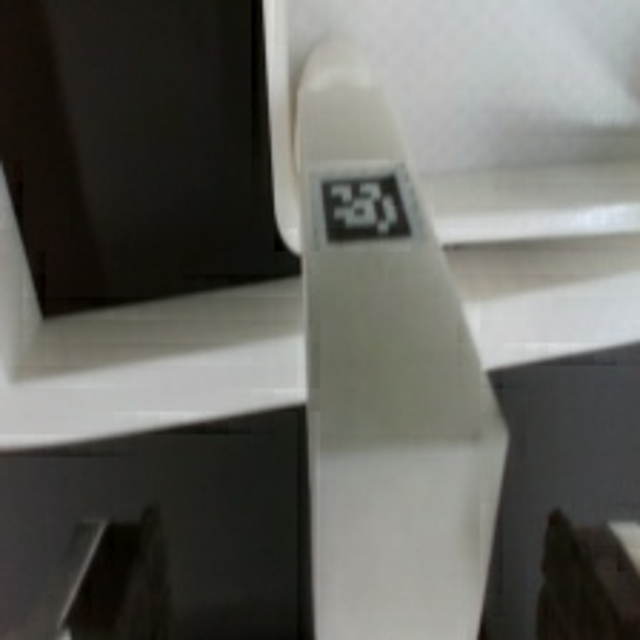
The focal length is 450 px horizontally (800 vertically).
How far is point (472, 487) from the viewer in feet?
0.238

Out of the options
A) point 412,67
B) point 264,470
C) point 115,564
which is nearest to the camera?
point 115,564

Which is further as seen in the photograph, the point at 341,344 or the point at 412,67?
the point at 412,67

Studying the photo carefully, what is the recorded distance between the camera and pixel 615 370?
0.244m

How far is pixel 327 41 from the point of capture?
0.186 meters

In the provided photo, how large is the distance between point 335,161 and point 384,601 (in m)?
0.070

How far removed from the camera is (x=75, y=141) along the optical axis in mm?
198

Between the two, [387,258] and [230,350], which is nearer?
[387,258]

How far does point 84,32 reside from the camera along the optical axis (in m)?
0.185

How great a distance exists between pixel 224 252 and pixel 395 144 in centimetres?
10.9

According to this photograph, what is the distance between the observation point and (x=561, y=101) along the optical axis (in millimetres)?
199

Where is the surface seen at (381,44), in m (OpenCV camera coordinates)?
(0.024, -0.064, 0.189)

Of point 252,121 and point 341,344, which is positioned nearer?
point 341,344

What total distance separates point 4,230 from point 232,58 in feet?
0.372

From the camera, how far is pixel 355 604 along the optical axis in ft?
0.260

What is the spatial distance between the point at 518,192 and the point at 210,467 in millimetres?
178

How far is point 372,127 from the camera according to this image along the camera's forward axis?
5.49 inches

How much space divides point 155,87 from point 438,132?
0.404ft

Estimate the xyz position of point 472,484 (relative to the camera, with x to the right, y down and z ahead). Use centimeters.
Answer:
(2.4, 1.5, 7.2)

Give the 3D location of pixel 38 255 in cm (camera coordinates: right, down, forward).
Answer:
(-13.5, -1.6, 21.4)

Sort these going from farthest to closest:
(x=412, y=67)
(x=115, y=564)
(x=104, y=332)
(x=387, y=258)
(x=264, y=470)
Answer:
1. (x=264, y=470)
2. (x=104, y=332)
3. (x=412, y=67)
4. (x=387, y=258)
5. (x=115, y=564)

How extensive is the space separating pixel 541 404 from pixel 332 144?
0.174m

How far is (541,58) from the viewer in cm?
19.3
